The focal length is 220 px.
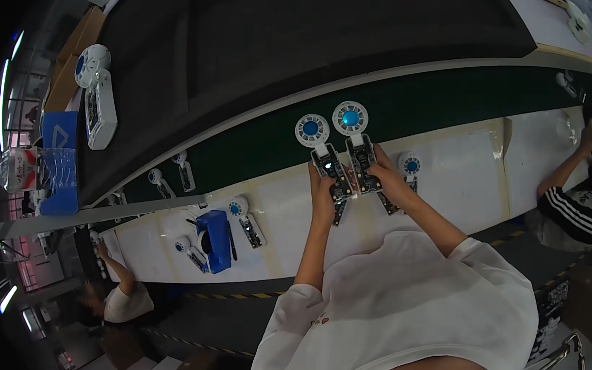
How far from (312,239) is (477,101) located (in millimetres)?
888

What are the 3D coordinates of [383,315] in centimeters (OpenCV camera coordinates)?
(10.2, 15.9, 22.1)

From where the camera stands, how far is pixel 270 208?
679mm

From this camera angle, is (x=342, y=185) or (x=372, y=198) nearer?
(x=342, y=185)

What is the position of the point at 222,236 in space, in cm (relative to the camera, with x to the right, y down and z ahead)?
(-25.1, 17.2, 70.6)

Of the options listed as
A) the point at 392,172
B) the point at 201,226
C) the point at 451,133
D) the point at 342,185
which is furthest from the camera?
the point at 201,226

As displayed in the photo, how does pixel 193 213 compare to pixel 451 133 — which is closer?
pixel 451 133

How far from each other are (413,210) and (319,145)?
0.672 feet

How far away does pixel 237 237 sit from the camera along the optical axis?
2.357 feet

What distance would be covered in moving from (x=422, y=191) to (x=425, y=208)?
0.23 m

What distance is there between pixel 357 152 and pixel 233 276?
0.63m

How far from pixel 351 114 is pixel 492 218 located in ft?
1.90

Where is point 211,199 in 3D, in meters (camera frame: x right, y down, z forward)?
(-0.293, 0.050, 0.729)

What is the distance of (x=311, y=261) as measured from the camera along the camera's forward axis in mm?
414

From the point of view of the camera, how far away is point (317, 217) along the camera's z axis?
1.297 feet

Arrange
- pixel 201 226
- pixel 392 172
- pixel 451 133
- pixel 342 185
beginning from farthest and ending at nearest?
pixel 201 226
pixel 451 133
pixel 342 185
pixel 392 172

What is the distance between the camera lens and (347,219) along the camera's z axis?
594mm

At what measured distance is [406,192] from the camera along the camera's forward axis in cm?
33.5

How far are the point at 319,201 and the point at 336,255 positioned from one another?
0.30 metres

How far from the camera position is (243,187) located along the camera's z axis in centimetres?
70.4

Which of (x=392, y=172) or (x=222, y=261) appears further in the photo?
(x=222, y=261)

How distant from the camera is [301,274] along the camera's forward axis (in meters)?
0.42

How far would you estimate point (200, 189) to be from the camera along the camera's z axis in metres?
0.78
